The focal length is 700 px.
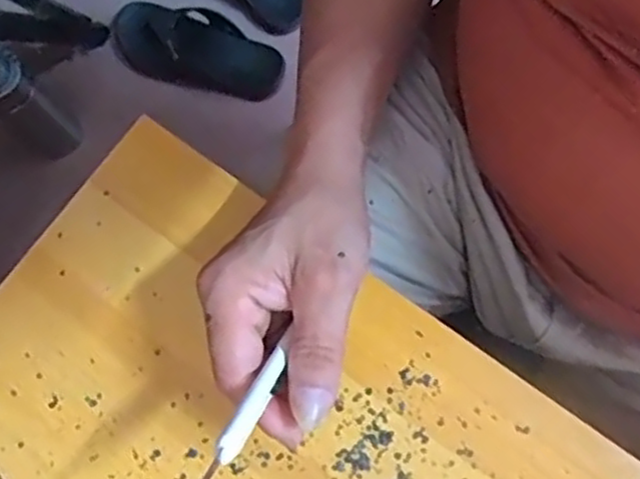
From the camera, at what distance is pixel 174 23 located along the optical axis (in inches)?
36.74

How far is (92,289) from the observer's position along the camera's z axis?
38.9 cm

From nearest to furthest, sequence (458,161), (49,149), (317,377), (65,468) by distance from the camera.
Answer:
(317,377)
(65,468)
(458,161)
(49,149)

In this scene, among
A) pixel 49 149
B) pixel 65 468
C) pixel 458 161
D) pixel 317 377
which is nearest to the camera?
pixel 317 377

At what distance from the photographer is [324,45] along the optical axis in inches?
14.72

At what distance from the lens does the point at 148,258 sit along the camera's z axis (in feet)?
1.291

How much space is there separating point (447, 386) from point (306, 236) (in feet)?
0.406

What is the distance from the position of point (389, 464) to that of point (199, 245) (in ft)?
0.512

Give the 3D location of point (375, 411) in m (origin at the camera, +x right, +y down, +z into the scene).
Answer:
(0.029, 0.090, 0.373)

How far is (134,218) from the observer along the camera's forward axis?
0.399 m

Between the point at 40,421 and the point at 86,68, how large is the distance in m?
0.706

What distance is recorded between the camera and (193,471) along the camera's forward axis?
36.9 cm

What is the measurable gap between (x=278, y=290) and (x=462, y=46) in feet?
0.662

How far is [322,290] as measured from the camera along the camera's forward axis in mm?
306

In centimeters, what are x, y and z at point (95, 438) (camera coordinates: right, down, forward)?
(-11.8, 10.4, 37.2)

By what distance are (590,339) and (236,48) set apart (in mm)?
666

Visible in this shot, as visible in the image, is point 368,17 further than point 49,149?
No

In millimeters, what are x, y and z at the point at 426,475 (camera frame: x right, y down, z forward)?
(55, 121, 366)

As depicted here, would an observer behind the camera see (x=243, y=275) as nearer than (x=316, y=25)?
Yes

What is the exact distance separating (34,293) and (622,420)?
1.194 feet

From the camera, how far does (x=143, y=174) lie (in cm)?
40.2

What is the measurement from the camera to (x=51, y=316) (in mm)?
386

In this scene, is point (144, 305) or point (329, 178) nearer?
point (329, 178)
